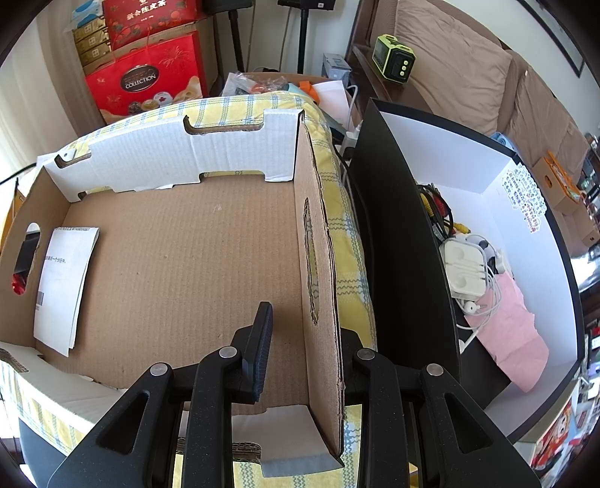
Question: In terms of distance from the camera, does the open cardboard box seen at 188,243 exceed point 312,131? (yes/no)
Answer: no

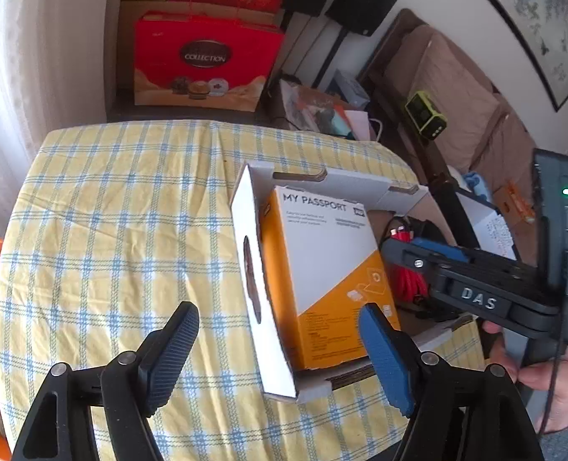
Question: In terms of distance from the camera, does the cardboard tray seen at 272,366 exceed the yellow checked tablecloth seen at 112,219? (yes/no)
Answer: no

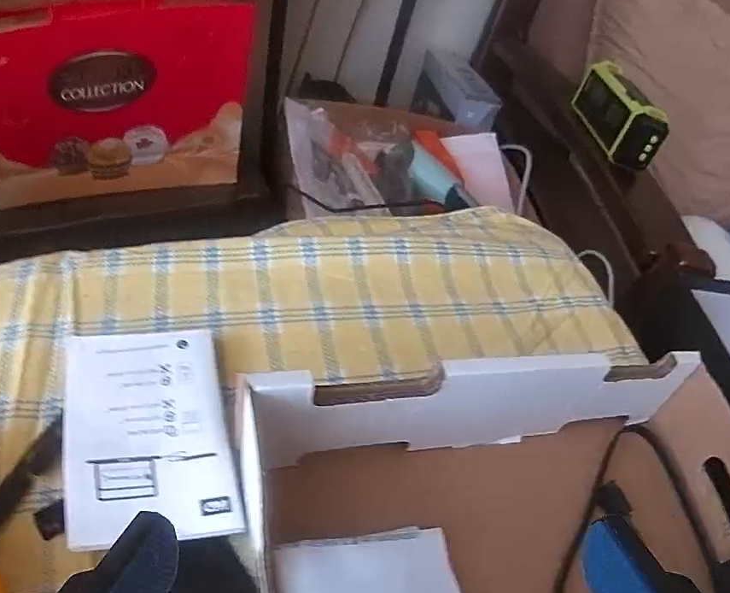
Question: In terms of distance from the camera, does the shallow cardboard box seen at 468,386 exceed point 19,190? (yes/no)
Answer: no

